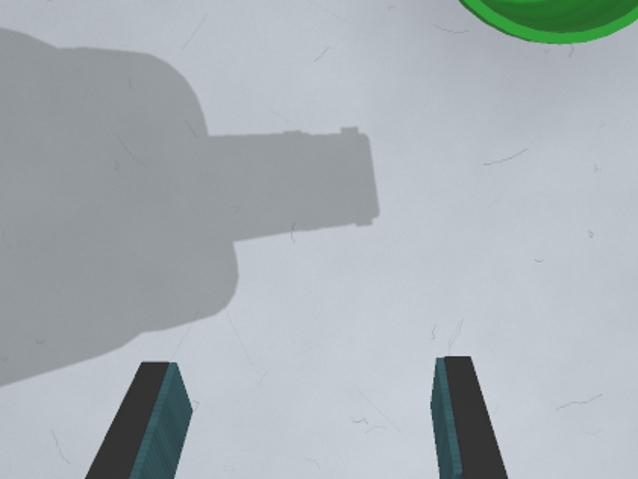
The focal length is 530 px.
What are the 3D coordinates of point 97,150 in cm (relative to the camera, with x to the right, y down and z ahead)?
(-6.5, -2.7, 16.8)

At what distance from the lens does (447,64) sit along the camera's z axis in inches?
6.69

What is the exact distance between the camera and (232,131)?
16.9cm

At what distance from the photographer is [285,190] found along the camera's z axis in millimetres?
172

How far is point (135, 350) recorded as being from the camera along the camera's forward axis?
17.6cm

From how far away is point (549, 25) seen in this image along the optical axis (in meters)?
0.155

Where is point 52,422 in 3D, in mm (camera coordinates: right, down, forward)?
(-83, 57, 178)

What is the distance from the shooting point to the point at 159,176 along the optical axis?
17.0 centimetres

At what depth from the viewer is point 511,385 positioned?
0.184m

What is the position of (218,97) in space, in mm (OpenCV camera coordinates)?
(-30, -43, 168)

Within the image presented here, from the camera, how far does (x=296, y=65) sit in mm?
168

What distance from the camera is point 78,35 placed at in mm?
164
